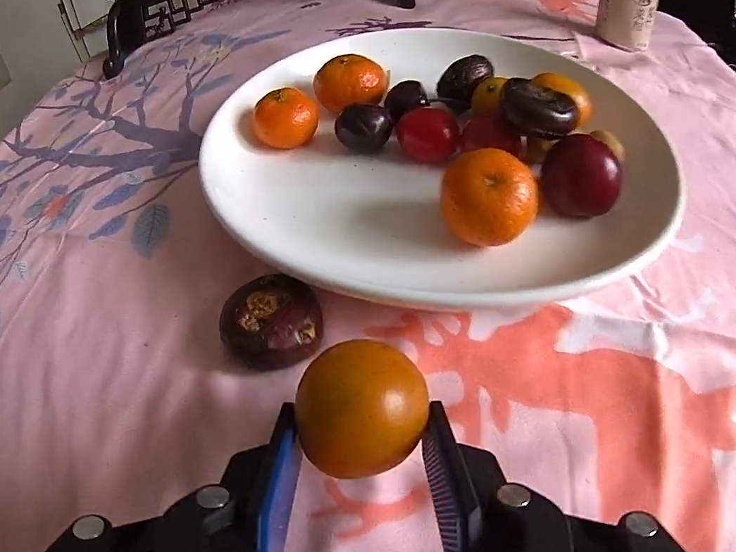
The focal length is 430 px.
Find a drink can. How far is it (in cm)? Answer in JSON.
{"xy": [627, 3], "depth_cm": 29.8}
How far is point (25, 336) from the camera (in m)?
0.185
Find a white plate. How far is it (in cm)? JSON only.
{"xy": [345, 222], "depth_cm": 20.0}
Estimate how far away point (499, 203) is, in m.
0.157
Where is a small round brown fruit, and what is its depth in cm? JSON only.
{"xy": [271, 324], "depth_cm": 15.5}
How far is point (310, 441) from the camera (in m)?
0.107
